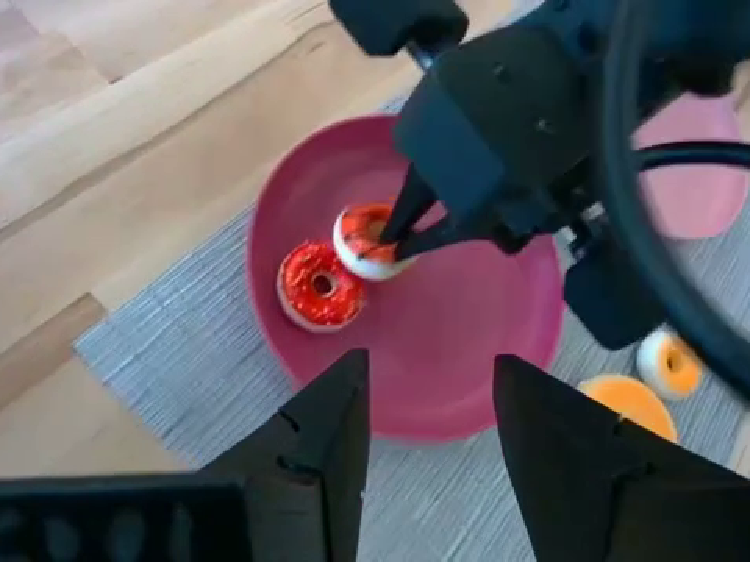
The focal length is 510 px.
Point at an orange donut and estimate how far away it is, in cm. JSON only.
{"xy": [321, 294], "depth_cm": 29.5}
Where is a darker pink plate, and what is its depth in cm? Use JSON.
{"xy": [471, 306], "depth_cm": 34.4}
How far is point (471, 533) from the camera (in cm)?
30.8
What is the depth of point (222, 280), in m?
0.299
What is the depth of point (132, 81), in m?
0.313
